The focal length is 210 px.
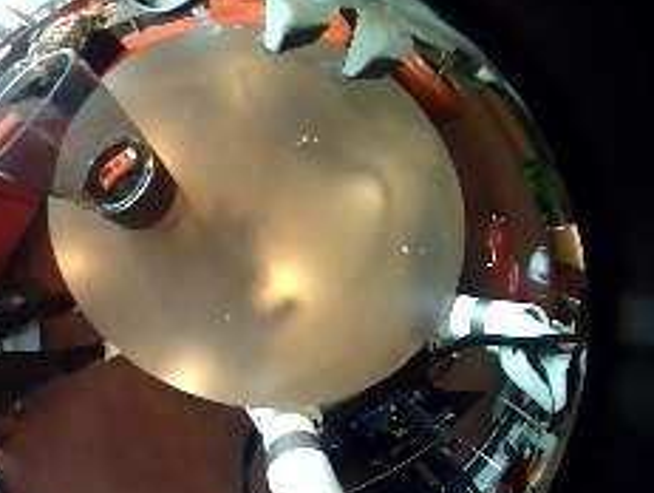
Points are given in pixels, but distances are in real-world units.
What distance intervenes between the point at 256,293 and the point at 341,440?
442 mm

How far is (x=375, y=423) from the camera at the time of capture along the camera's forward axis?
0.414m

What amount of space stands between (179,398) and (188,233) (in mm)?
1273

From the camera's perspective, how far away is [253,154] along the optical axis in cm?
34.1

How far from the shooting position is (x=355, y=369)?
0.351m

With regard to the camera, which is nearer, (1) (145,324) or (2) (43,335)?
(1) (145,324)

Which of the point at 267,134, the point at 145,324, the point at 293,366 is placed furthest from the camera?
the point at 267,134

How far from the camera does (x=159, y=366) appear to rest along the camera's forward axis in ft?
0.711

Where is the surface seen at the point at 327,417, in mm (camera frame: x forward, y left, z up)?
(397, -39, -364)

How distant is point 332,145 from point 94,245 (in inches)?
17.59

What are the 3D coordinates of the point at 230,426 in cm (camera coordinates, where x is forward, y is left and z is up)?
(93.2, 49.1, -112.9)

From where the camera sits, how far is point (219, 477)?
74.9 centimetres

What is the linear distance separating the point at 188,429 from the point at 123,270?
1.296m

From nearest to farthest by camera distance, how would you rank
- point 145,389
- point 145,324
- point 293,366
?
1. point 145,324
2. point 293,366
3. point 145,389

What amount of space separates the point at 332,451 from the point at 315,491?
1.029 feet

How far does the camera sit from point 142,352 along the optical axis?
8.23 inches

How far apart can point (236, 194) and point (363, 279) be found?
0.243m

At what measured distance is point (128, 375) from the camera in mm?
699

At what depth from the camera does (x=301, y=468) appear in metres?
0.180

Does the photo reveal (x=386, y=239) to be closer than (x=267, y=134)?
No

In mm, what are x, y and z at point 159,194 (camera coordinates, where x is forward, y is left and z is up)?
(230, 207, 88)

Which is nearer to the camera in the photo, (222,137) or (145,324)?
(145,324)

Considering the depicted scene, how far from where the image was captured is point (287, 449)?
0.697ft
